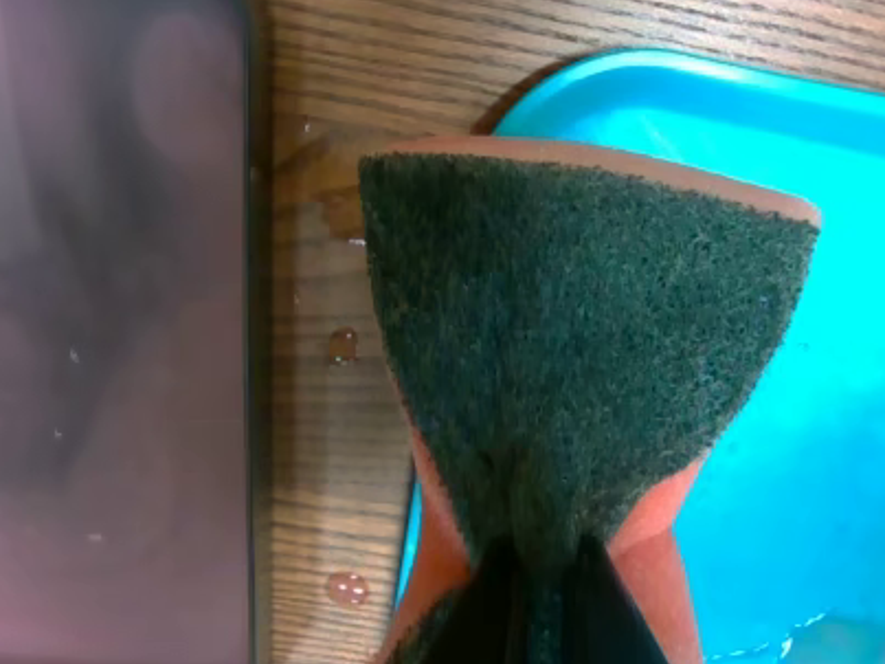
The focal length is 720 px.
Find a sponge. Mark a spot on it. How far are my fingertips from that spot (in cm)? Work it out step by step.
Where the fingertips would meet: at (536, 571), depth ≈ 9.5 cm
Sponge: at (587, 271), depth ≈ 8.6 cm
Ahead = object depth - fingertip depth = 8.6 - 9.5 = -0.9 cm
Right of the fingertips ≈ 0.6 cm
Down from the fingertips ≈ -3.9 cm
Distance = √(ahead² + right² + down²) = √((-0.9)² + 0.6² + (-3.9)²) = 4.0 cm
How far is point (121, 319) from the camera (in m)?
0.213
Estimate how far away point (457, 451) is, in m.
0.088
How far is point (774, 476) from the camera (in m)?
0.242
